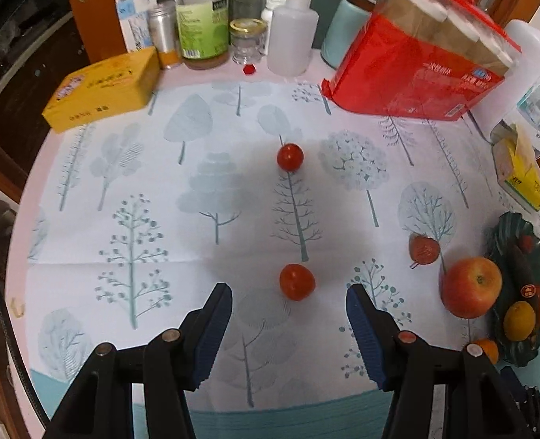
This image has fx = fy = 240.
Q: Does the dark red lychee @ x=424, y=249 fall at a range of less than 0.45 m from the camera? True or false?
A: True
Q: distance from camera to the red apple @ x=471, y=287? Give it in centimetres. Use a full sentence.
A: In this image, the depth of the red apple @ x=471, y=287 is roughly 16.6 cm.
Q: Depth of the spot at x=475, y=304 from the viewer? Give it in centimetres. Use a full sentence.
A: The spot at x=475, y=304 has a depth from the camera of 16.1 cm.
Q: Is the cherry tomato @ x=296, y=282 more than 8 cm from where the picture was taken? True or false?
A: True
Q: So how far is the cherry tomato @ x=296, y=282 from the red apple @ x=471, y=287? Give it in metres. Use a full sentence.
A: The 3D distance between the cherry tomato @ x=296, y=282 and the red apple @ x=471, y=287 comes to 0.172 m.
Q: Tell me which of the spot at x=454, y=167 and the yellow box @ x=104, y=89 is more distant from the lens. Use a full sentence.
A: Of the spot at x=454, y=167 and the yellow box @ x=104, y=89, the one sitting further away is the spot at x=454, y=167.
